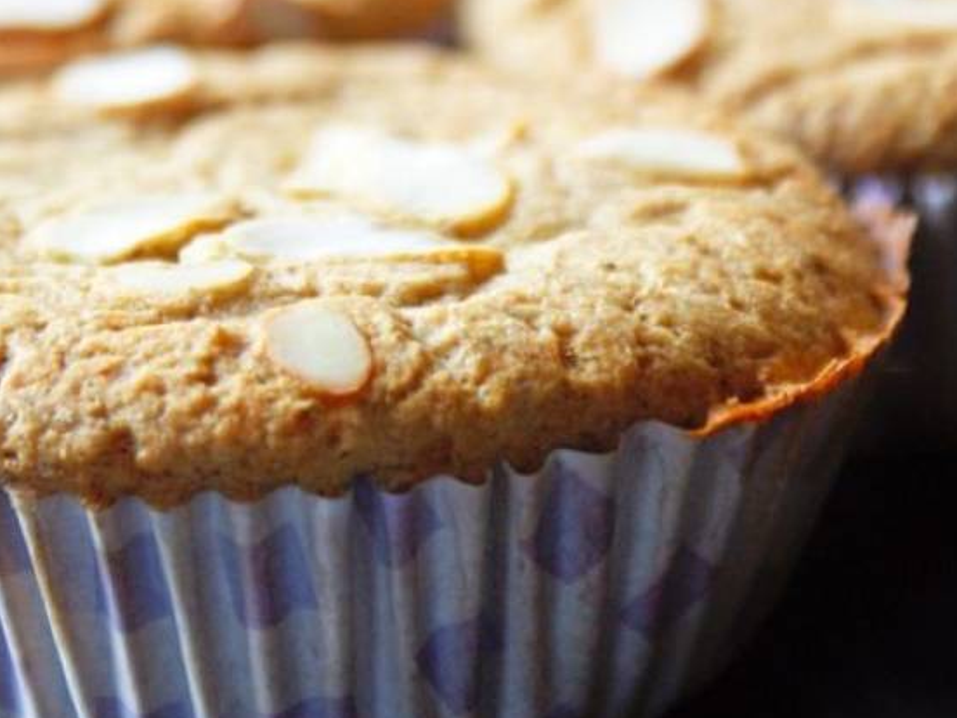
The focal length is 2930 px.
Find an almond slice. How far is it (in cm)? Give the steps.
Position in the image: (352, 241)
Endpoints: (224, 231), (501, 255)
Span in pixels = sqrt((501 - 224)^2 + (255 - 231)^2) = 278 px
True span: about 1.8 cm
Distance from the camera = focal length * true span / span in pixels = 2930 * 1.8 / 278 = 19.0 cm
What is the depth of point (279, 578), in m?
0.17
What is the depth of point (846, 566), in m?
0.21
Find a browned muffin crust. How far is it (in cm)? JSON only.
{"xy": [316, 281], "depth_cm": 18.0}
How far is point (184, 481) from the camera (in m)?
0.17
